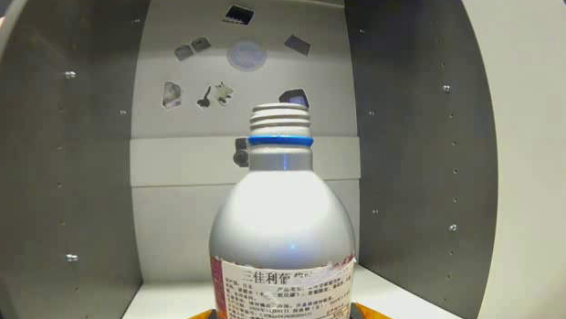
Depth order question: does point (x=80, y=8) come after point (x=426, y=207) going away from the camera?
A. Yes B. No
B.
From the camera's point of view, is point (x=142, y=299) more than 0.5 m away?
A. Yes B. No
B.
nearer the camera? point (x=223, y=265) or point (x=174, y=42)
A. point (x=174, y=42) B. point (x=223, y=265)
B.
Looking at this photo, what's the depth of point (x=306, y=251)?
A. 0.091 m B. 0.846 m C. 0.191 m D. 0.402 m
A.
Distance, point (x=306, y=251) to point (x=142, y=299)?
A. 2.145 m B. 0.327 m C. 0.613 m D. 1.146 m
B.
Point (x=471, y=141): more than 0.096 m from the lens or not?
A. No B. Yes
B.
